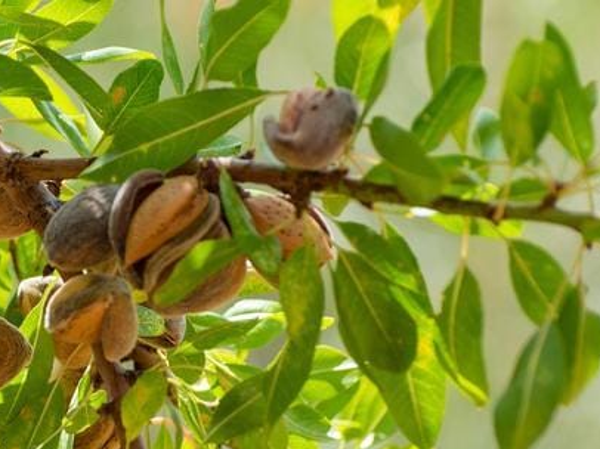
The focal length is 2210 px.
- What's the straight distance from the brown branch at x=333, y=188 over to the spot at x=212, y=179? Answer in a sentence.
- Measured in 3D, the distance from the brown branch at x=333, y=188 to the spot at x=212, y=179 is 4.3 cm.
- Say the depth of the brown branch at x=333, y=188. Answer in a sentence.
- The range from the camera to the brown branch at x=333, y=188 is 66.6 cm.
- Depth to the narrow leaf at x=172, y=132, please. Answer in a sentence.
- In this image, the depth of the narrow leaf at x=172, y=132 is roughly 68.6 cm.
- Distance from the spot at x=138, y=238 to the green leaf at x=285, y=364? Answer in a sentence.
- The straight-line distance between the green leaf at x=285, y=364 and the spot at x=138, y=238 is 6.0 cm.
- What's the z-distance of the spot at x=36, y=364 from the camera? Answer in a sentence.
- The z-distance from the camera to the spot at x=36, y=364 is 75.3 cm.
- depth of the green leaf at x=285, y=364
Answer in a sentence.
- Seen from the camera, the green leaf at x=285, y=364 lies at a depth of 68.1 cm.
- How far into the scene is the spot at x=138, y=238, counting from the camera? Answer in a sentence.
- The estimated depth of the spot at x=138, y=238 from the camera is 67.9 cm.
